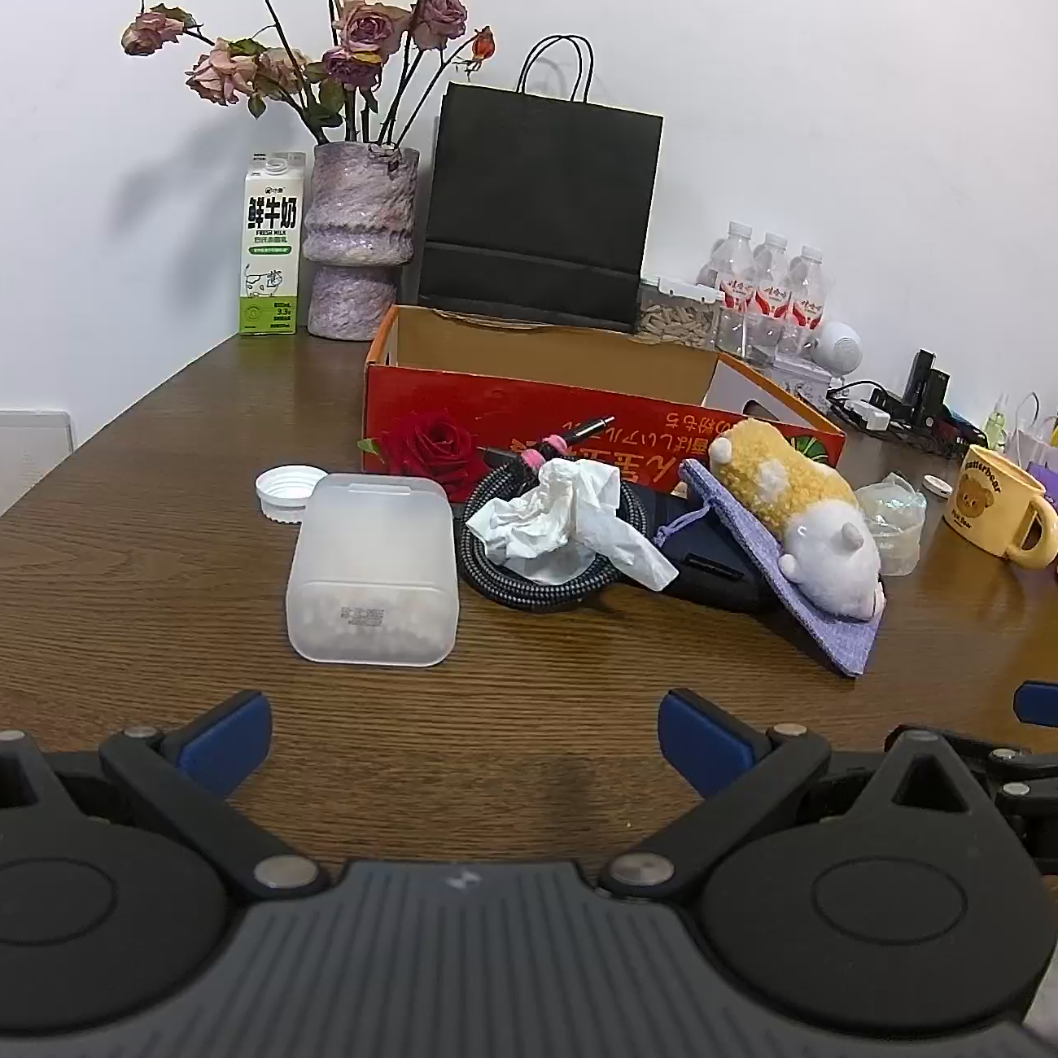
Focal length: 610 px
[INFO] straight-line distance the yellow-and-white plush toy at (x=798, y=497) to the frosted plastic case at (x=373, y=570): 24.4 centimetres
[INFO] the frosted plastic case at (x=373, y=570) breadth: 6.4 centimetres
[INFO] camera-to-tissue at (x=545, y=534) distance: 27.2 centimetres
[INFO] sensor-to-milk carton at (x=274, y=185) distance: 60.8 centimetres
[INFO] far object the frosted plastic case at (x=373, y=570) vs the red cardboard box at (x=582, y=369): The red cardboard box
